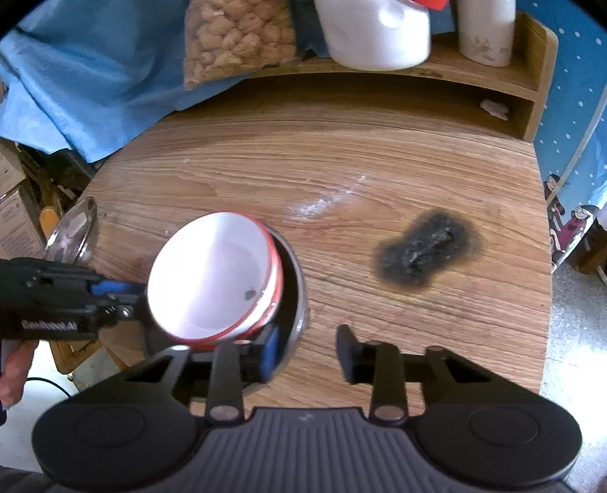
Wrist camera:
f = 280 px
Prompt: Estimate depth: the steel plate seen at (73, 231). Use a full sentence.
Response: From where the picture was taken, the steel plate seen at (73, 231) is about 13.2 in away.

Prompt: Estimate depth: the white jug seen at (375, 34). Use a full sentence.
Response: From where the picture was taken, the white jug seen at (375, 34) is about 7.3 in away.

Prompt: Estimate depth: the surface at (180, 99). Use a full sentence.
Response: From where the picture was taken, the surface at (180, 99) is about 14.9 in away.

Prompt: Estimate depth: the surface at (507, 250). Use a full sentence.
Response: From where the picture was taken, the surface at (507, 250) is about 7.2 in away.

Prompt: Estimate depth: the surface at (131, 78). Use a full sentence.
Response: From where the picture was taken, the surface at (131, 78) is about 14.4 in away.

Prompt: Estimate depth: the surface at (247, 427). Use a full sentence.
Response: From where the picture was taken, the surface at (247, 427) is about 1.9 in away.

